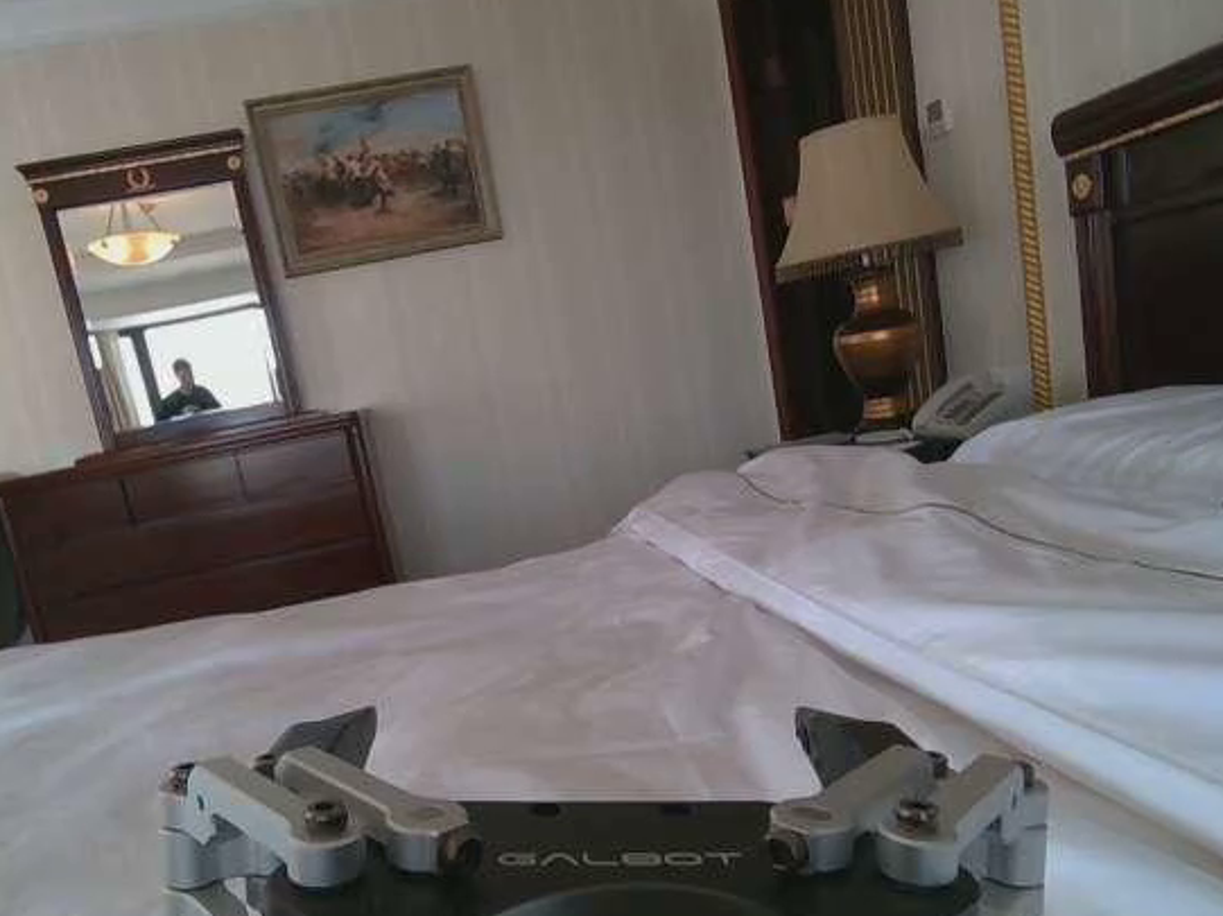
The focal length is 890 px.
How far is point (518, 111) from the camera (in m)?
3.166
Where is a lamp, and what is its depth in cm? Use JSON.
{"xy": [864, 211], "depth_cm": 198.0}
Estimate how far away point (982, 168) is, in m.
1.973
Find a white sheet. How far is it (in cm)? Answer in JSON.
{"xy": [597, 672], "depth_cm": 80.6}
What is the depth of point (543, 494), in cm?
338.8
